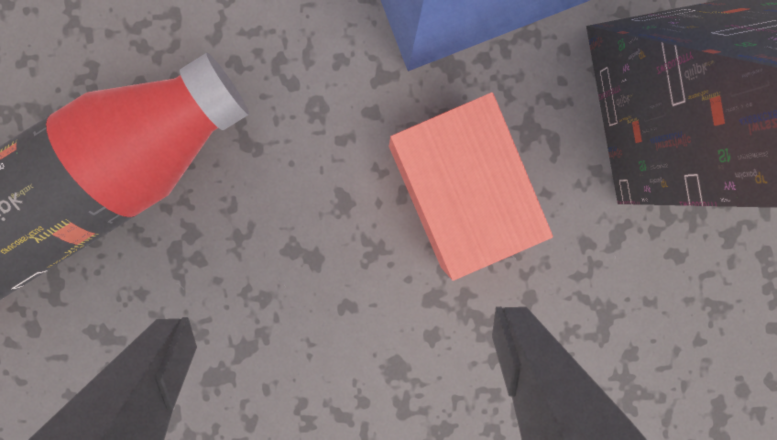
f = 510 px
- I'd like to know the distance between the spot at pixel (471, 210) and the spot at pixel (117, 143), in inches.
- ~5.6 in
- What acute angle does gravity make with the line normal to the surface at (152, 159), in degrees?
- ~47°
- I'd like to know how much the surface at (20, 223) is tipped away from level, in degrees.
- ~24°
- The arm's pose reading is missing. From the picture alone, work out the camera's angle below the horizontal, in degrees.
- ~87°
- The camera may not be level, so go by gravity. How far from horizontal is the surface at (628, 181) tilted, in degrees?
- ~90°
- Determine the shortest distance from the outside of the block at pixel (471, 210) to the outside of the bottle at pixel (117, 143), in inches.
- ~2.5 in
